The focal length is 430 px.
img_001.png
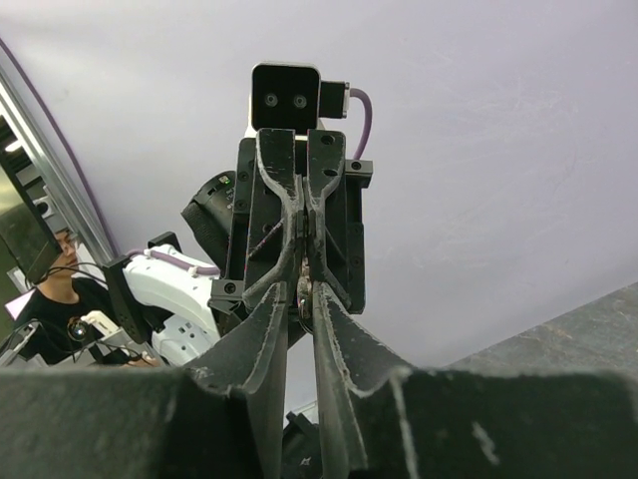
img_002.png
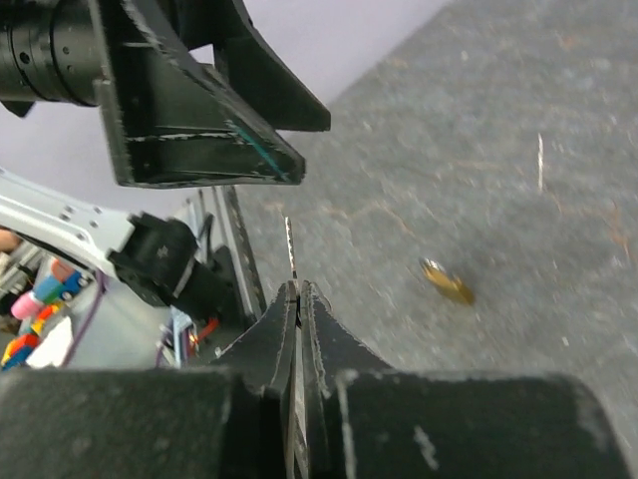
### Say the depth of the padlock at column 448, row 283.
359 millimetres

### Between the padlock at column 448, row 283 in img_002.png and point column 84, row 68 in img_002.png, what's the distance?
296 millimetres

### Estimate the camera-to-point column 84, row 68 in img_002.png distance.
215 millimetres

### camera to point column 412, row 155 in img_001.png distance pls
741 millimetres

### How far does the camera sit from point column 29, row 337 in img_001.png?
690 millimetres

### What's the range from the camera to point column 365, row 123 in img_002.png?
605 millimetres

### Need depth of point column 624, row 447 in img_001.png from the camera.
31 millimetres

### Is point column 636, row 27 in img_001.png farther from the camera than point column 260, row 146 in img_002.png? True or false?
true

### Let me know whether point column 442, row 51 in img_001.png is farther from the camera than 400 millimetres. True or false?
true

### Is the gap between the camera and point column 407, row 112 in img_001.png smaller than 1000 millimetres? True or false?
true

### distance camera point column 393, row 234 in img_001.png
771 millimetres

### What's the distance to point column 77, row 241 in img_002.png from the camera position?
430 millimetres

